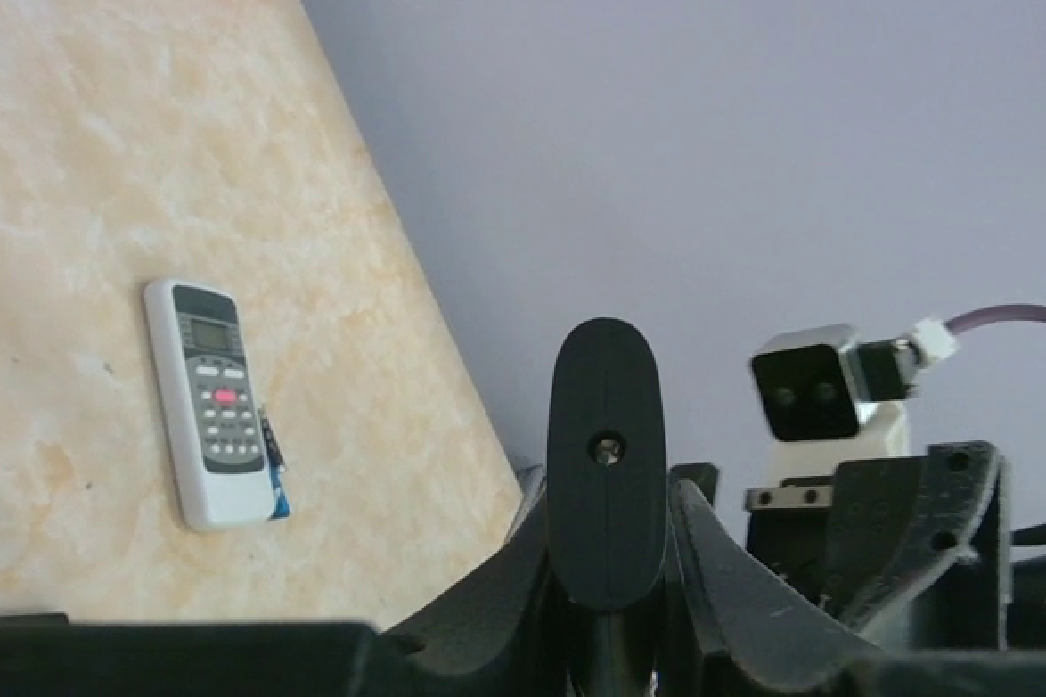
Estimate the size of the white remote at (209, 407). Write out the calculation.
True span: about 13.2 cm
Opposite edges: (187, 282), (231, 526)
Span in pixels = sqrt((231 - 187)^2 + (526 - 282)^2) = 248 px
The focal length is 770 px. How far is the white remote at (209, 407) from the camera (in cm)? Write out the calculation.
Depth = focal length * true span / span in pixels = 770 * 13.2 / 248 = 41.0 cm
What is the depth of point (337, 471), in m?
0.519
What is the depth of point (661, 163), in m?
0.717
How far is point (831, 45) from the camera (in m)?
0.661
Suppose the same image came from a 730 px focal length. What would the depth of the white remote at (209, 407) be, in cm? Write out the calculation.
Depth = focal length * true span / span in pixels = 730 * 13.2 / 248 = 38.9 cm
